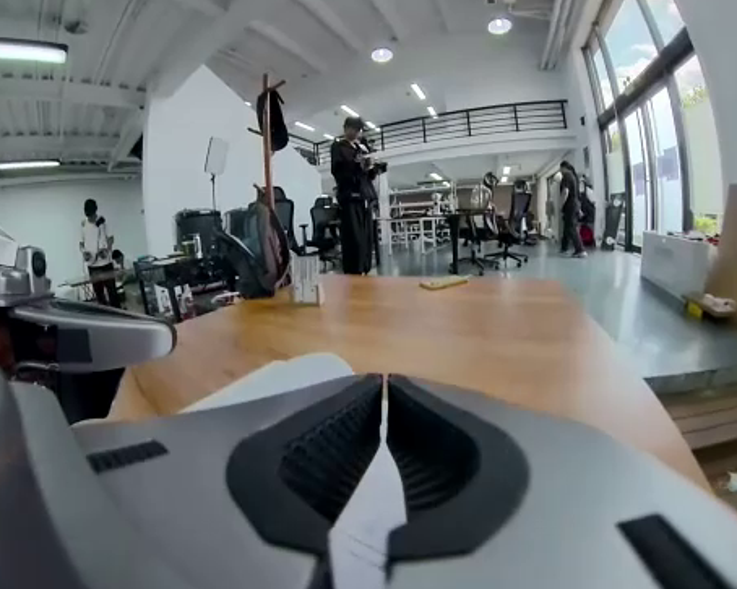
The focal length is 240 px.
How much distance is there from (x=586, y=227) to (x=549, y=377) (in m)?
5.266

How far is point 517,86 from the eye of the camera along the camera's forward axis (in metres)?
3.778

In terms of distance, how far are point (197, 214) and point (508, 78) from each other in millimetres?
6661

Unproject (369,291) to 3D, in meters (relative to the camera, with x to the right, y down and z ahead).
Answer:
(0.003, -0.010, 0.826)

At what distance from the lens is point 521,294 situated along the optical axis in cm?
63.3

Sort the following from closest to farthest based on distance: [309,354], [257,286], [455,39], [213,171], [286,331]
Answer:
1. [309,354]
2. [286,331]
3. [257,286]
4. [213,171]
5. [455,39]

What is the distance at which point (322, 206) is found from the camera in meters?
3.644

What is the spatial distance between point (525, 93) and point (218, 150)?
6240 millimetres

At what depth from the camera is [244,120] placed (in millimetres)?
3264

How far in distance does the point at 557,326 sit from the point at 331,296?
63.2 cm

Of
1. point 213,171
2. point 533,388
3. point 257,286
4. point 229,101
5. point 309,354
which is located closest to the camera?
point 533,388

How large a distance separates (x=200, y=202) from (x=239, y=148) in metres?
1.225

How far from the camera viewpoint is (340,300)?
74.6 cm

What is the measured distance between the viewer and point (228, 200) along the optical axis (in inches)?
127.29

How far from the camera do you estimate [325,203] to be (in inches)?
147.21

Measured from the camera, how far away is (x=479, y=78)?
3.966 m

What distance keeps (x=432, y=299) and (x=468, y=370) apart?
0.347m

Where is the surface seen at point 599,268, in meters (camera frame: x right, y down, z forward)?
(2.824, -0.217, 2.284)

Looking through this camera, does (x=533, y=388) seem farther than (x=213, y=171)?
No

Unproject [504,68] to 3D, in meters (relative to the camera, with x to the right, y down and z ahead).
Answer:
(3.030, -4.981, 3.615)

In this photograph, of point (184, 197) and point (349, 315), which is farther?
point (184, 197)

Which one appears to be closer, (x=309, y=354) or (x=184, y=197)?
(x=309, y=354)

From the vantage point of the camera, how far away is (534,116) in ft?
13.033
